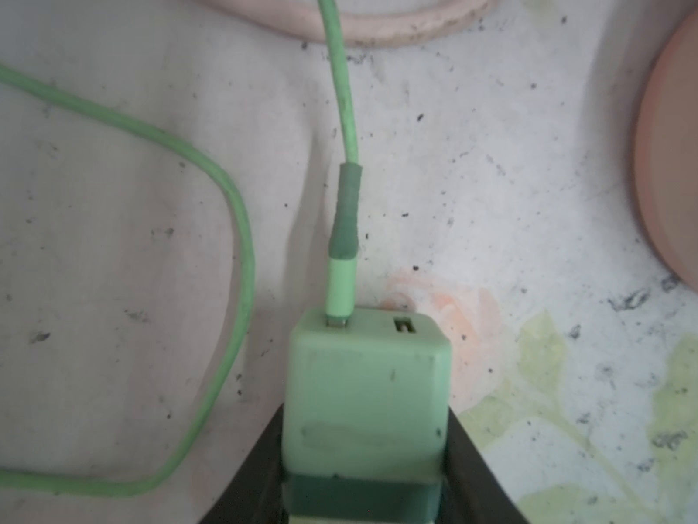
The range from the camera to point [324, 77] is 9 cm.
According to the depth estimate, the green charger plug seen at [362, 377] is 7 cm from the camera.
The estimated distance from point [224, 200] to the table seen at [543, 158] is 10 cm.
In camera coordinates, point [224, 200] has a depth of 9 cm.
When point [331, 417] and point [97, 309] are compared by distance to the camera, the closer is point [331, 417].
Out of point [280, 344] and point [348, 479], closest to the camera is point [348, 479].
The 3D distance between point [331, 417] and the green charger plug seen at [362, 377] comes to 1 cm.
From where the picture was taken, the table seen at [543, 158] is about 9 cm away.
